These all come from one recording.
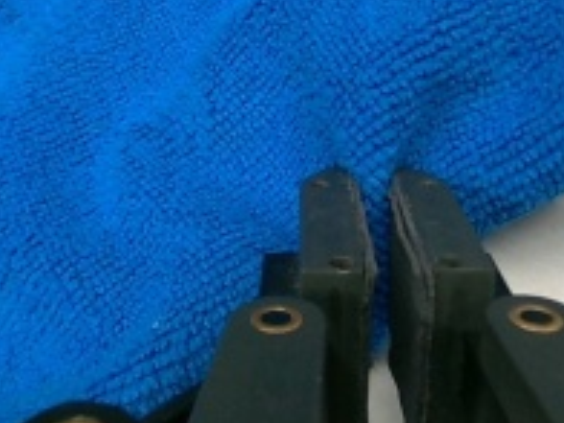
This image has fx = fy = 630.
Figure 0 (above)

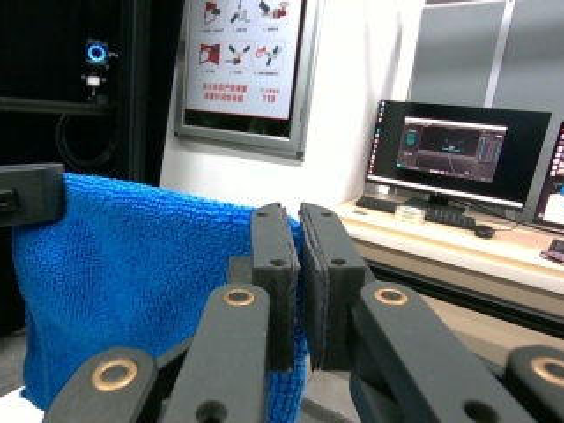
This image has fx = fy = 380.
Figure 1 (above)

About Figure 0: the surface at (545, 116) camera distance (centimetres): 8.8
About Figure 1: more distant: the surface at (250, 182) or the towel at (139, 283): surface at (250, 182)
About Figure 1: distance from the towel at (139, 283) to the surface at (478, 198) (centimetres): 159.3
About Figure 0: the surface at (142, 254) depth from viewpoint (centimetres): 10.5
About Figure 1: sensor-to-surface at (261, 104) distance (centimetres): 143.5
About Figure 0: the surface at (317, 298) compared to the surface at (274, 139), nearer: surface at (317, 298)
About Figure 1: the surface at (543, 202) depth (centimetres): 140.1
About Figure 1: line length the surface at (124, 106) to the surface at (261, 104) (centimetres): 50.6
